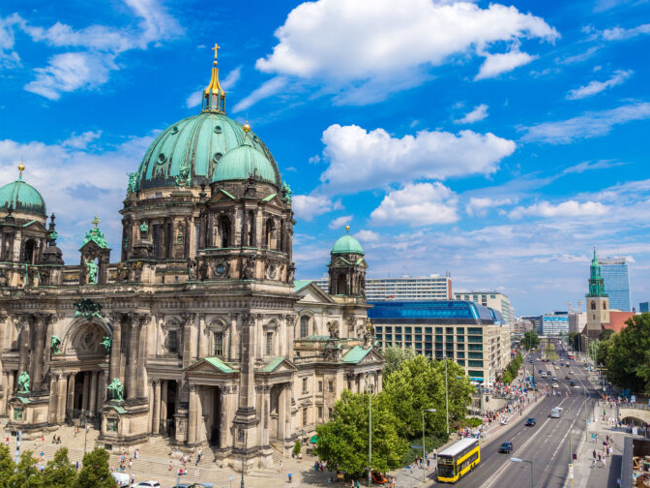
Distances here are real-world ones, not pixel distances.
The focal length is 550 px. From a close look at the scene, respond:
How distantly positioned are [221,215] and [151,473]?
28.8 meters

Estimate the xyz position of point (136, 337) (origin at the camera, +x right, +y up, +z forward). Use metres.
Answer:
(-22.56, -11.21, 66.10)

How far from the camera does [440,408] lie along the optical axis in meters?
71.7

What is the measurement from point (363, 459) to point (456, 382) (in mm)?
28688

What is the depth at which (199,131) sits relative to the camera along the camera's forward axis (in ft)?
254

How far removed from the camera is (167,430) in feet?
222

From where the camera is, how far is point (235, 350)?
6023 centimetres

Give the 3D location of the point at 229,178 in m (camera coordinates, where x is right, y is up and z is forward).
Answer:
(-11.20, 7.67, 64.75)

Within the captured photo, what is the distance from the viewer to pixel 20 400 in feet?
234

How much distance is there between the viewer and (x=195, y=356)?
207ft

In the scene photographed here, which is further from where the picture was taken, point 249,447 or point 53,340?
point 53,340

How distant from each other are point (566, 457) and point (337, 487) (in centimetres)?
3179

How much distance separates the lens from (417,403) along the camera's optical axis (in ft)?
227

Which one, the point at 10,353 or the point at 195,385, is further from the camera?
the point at 10,353

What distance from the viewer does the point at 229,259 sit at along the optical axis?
62107mm

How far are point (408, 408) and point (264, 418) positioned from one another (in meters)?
19.0

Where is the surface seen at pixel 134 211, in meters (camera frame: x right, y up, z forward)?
(-26.32, 4.47, 76.49)

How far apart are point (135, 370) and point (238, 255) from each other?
63.1 ft

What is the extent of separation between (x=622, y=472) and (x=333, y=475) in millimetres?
27006

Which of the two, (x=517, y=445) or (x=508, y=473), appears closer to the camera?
(x=508, y=473)

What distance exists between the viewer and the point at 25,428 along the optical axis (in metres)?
70.2
